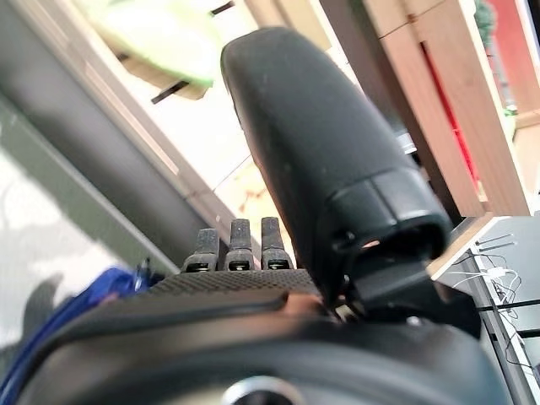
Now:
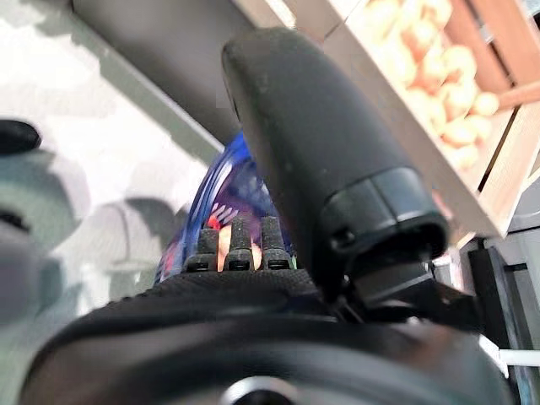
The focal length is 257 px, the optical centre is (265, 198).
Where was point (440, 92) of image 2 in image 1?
hidden
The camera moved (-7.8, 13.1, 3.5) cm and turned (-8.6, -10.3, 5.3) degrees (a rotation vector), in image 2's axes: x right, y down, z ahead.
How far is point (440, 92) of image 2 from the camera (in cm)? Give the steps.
Match in image 1: hidden, so can't triangulate
Depth by eye ≈ 45.2 cm
